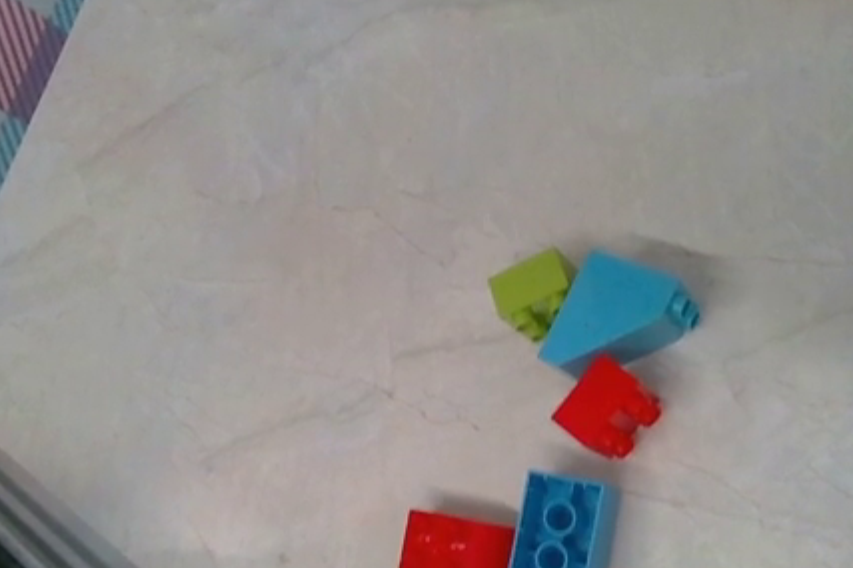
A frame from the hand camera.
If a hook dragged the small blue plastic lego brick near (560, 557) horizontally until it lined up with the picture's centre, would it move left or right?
left
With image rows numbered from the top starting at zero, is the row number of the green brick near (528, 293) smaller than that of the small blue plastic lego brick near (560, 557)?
yes
